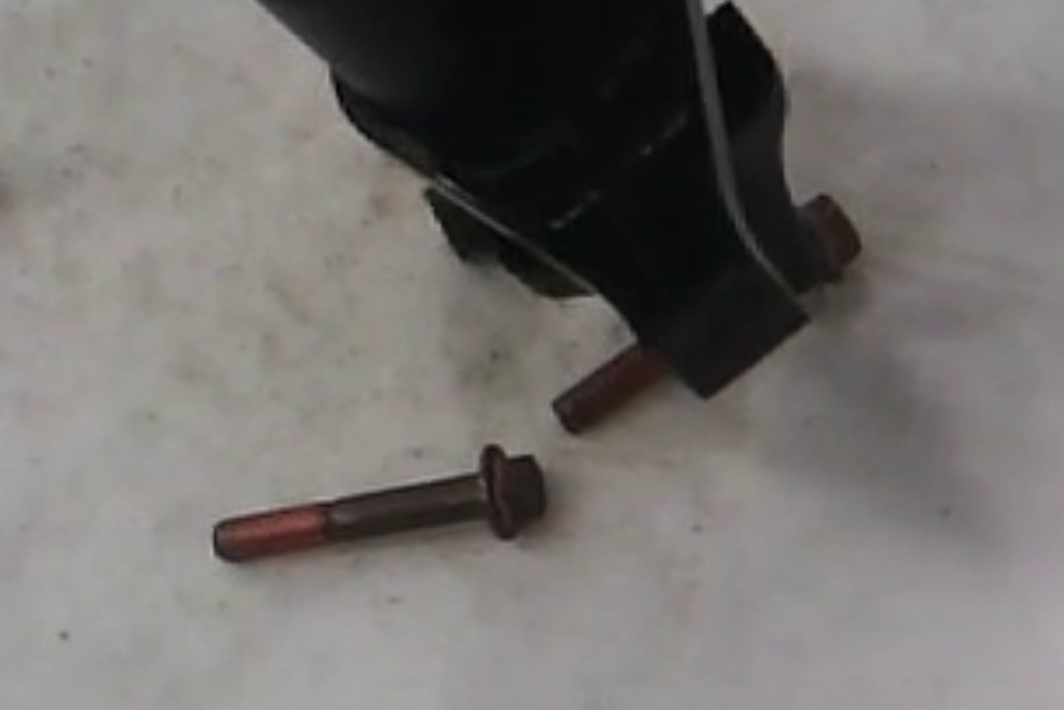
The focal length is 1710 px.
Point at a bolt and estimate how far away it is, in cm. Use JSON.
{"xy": [505, 494], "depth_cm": 35.3}
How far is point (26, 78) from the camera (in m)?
0.434
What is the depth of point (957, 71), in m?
0.379
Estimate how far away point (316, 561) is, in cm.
37.2
